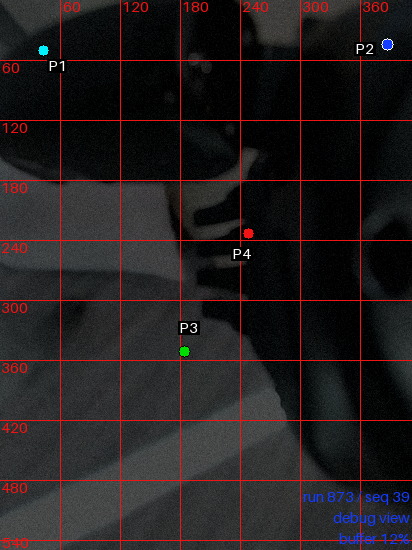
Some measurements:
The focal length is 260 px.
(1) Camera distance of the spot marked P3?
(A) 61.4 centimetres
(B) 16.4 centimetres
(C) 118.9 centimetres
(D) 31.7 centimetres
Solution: (A)
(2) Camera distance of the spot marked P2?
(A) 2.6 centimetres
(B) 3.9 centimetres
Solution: (B)
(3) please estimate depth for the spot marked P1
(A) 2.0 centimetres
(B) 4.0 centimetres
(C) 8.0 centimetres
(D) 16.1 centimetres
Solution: (C)
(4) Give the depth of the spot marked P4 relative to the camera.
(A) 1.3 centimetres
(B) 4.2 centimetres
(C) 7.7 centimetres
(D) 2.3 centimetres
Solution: (C)
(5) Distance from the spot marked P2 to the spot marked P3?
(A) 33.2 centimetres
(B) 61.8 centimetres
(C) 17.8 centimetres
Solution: (B)
